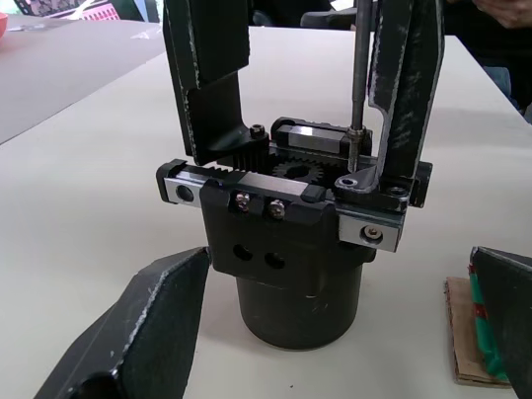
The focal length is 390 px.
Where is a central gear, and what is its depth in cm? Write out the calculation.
Pixel: (304, 172)
Edge pixels: (275, 166), (323, 175)
Apparent span = sqrt((323 - 275)**2 + (175 - 166)**2) = 49 px
Real span ~ 1.7 cm
Distance from the camera = focal length * real span / apparent span = 390 * 1.7 / 49 = 13.5 cm
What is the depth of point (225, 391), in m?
0.12
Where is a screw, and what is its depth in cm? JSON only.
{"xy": [275, 207], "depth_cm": 9.9}
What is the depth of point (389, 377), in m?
0.13
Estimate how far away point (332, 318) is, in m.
0.14
